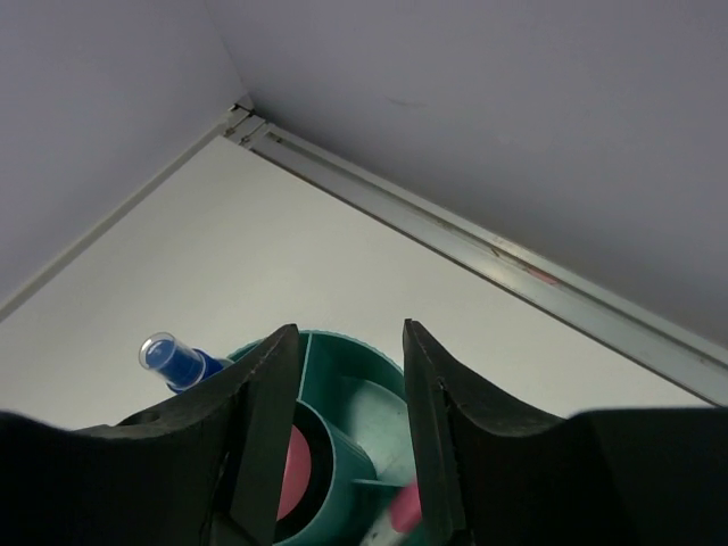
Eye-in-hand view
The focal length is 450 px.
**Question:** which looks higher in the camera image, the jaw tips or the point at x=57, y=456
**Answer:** In the camera image, the jaw tips appear higher than the point at x=57, y=456.

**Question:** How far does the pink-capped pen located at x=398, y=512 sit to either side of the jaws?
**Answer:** It comes to 0.018 meters right.

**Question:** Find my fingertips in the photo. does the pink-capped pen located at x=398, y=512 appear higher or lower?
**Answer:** The pink-capped pen located at x=398, y=512 is lower in the photo.

